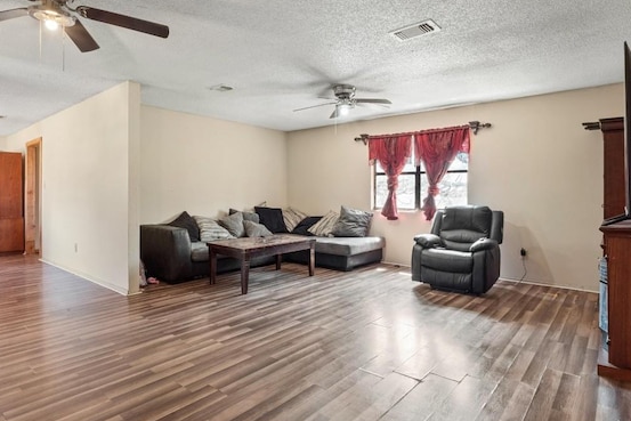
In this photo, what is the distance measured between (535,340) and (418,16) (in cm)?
263

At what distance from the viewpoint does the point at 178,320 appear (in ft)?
11.5

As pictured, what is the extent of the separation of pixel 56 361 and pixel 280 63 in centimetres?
301

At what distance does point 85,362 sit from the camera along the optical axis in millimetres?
2668

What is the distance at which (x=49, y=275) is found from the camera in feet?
17.7

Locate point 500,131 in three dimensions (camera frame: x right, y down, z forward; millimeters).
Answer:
(2500, -1067, 5060)

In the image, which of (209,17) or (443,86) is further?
(443,86)

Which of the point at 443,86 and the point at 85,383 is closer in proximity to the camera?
the point at 85,383

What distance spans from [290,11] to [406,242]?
13.9 feet

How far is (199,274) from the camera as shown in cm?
512

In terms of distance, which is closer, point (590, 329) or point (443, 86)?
point (590, 329)

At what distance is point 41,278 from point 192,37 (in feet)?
13.7

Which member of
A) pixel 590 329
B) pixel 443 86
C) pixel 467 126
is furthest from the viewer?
pixel 467 126

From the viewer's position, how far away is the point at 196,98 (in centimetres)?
504

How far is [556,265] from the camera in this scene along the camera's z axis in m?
4.67

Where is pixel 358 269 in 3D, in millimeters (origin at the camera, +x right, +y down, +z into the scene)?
(654, 888, 5719)

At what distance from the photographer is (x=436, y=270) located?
445 centimetres

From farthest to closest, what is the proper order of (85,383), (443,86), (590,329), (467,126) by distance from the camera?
(467,126), (443,86), (590,329), (85,383)

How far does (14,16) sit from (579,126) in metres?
5.42

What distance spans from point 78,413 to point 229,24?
2626mm

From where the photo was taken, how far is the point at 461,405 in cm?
211

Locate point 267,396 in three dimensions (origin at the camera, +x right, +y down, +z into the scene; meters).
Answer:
(-0.27, 1.07, 2.21)

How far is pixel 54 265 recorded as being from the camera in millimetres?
6055
